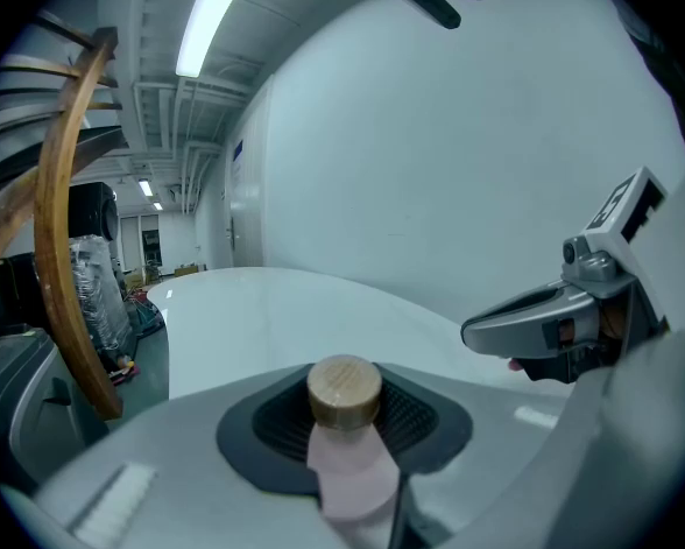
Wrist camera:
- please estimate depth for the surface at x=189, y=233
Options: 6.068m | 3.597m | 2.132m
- 3.597m
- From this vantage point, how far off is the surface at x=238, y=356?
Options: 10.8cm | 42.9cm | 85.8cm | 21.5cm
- 21.5cm
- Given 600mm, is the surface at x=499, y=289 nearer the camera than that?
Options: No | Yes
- Yes
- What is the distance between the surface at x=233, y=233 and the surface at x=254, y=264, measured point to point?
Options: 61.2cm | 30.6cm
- 61.2cm
